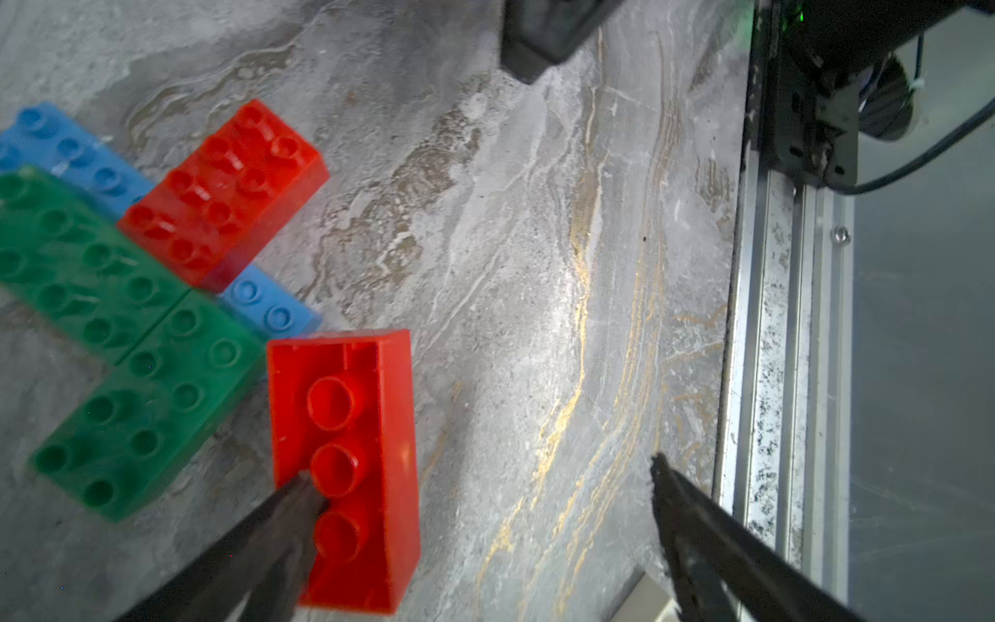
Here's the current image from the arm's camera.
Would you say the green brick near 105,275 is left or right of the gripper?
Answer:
Hmm, left.
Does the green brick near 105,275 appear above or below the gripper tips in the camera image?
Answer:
The green brick near 105,275 appears above the gripper tips in the camera image.
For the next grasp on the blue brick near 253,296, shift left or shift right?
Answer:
My answer: left.
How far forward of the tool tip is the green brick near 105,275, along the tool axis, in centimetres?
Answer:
Approximately 4.2 centimetres.
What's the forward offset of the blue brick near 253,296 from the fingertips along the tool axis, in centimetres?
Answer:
6.0 centimetres along the approach axis.
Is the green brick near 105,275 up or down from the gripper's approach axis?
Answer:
The gripper should go up.
